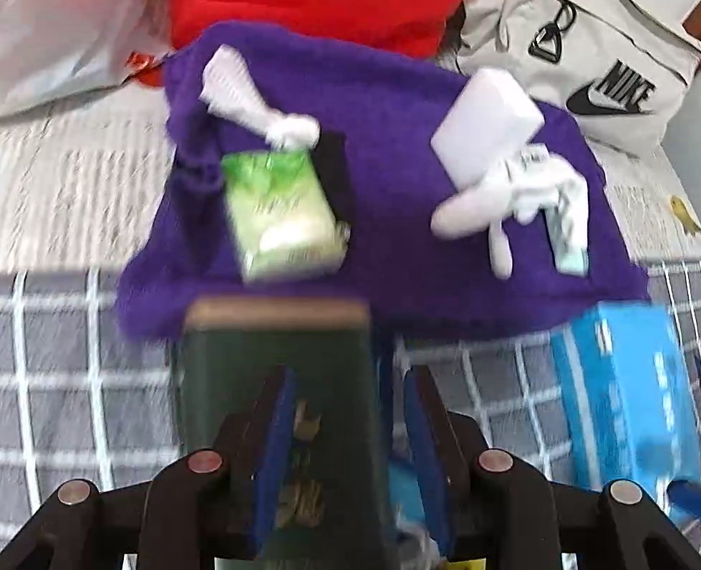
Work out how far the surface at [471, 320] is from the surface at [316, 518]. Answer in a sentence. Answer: distance from the surface at [471, 320] to the surface at [316, 518] is roughly 13.8 cm
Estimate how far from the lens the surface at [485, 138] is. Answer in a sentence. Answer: The distance from the camera to the surface at [485, 138] is 27.6 cm.
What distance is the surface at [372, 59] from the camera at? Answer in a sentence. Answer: The camera is separated from the surface at [372, 59] by 30.7 cm.
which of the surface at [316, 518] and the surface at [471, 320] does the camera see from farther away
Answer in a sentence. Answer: Looking at the surface at [316, 518] and the surface at [471, 320], the one further back is the surface at [471, 320].
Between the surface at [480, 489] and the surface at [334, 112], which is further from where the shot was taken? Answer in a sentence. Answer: Out of the surface at [334, 112] and the surface at [480, 489], the one further from the camera is the surface at [334, 112].
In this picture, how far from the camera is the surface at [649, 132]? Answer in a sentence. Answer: In this image, the depth of the surface at [649, 132] is roughly 40.5 cm.
